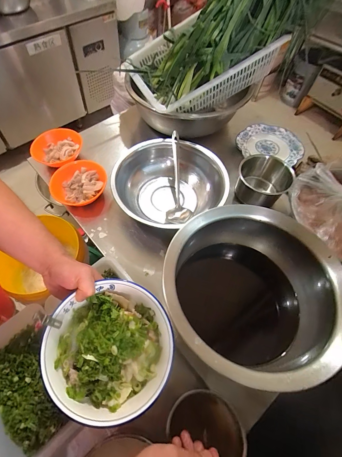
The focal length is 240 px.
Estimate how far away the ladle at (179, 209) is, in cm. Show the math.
Endpoints: (176, 131), (170, 222)
Physical span: about 24.7 cm
Span in pixels = sqrt((176 - 170)^2 + (222 - 131)^2) = 91 px
Depth = focal length * physical span / span in pixels = 240 * 24.7 / 91 = 65.1 cm
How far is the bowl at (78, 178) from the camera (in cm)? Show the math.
Endpoints: (48, 183), (107, 182)
Physical span: about 16.0 cm
Span in pixels = sqrt((107 - 48)^2 + (183 - 182)^2) = 59 px
Depth = focal length * physical span / span in pixels = 240 * 16.0 / 59 = 65.1 cm
